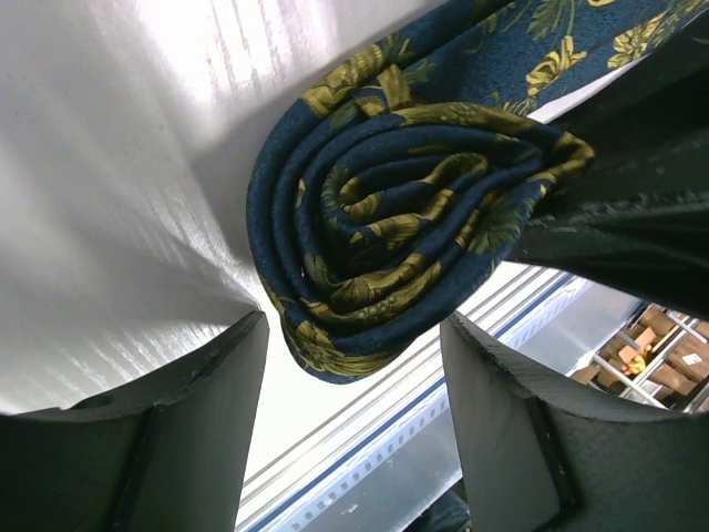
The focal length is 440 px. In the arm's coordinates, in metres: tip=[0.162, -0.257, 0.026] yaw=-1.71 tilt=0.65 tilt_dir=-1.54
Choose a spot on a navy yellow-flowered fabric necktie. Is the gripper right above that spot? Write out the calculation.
Navy yellow-flowered fabric necktie: pixel (400, 180)
Spot straight below the gripper: (322, 283)
Offset right in the picture ≈ 0.014 m
Offset up in the picture ≈ 0.051 m
Picture right, in the arm's axes = (cos(yaw), sin(yaw)) = (cos(-1.71), sin(-1.71)) = (-0.139, -0.990)
Picture up, in the arm's axes = (-sin(yaw), cos(yaw)) = (0.990, -0.139)
Move = offset right × picture right + offset up × picture up = 0.014 × (-0.139, -0.990) + 0.051 × (0.990, -0.139) = (0.049, -0.021) m
Goal = tip + move = (0.162, -0.257) + (0.049, -0.021) = (0.211, -0.278) m
Length of the move = √(0.049² + (-0.021)²) = 0.053 m
Lined up (within 0.02 m)? 0.053 ≥ 0.02, so no
